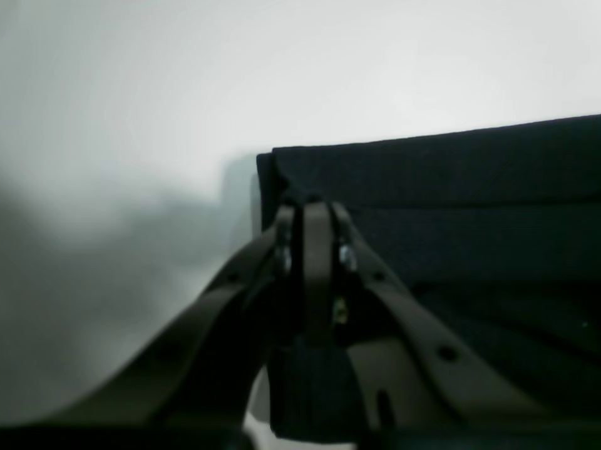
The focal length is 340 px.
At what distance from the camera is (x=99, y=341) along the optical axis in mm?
232

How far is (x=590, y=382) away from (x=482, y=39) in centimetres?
19.4

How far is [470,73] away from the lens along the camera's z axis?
194 millimetres

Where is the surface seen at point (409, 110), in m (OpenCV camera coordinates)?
(0.065, -0.068, 0.201)

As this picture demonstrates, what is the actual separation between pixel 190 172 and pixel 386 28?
15.3 centimetres

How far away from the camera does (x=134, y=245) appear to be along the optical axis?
9.11 inches

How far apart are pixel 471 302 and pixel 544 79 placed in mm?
131

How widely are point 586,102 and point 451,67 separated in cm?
7.5

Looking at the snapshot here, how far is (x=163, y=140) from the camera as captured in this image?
231 millimetres

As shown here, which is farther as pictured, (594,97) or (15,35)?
(15,35)

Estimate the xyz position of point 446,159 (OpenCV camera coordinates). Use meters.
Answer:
(0.078, -0.035, 0.179)

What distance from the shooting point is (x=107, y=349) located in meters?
0.231

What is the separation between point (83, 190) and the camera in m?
0.237

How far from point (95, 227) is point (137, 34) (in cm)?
13.5

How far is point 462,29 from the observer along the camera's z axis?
0.643ft

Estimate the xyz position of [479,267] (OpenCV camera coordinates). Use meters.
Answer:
(0.093, 0.022, 0.173)

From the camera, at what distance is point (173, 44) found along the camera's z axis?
231mm

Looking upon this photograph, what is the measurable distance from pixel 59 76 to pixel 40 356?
0.196 m

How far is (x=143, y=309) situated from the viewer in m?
0.229
